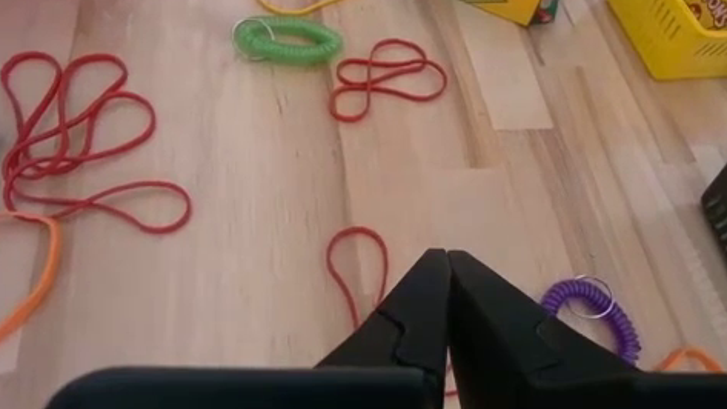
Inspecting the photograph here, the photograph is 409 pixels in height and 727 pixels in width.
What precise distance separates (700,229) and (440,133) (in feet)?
0.55

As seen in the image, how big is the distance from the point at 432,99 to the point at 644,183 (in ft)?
0.46

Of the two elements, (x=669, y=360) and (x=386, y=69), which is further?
(x=386, y=69)

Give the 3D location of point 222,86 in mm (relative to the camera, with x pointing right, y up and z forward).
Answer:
(-78, 65, 281)

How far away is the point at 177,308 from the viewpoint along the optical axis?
224mm

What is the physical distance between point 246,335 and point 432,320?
6.57 inches

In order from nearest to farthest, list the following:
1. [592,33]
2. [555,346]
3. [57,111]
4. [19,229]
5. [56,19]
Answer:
[555,346] → [19,229] → [57,111] → [56,19] → [592,33]

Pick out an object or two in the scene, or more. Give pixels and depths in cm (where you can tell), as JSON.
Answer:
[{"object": "red band", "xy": [357, 265]}, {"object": "purple coil", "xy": [590, 311], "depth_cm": 24.7}]

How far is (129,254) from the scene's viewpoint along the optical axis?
0.23 m

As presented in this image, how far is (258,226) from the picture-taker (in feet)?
0.81

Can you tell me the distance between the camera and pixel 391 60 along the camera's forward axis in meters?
0.31

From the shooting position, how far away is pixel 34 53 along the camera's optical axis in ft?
0.89

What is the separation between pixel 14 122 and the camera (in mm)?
254

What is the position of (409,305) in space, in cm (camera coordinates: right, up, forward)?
(0.7, -1.5, 7.7)

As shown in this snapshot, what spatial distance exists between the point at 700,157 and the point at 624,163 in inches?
2.41

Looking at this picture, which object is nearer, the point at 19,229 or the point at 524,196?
the point at 19,229

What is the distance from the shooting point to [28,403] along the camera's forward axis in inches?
7.93

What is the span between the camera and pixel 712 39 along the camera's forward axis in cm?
28.5
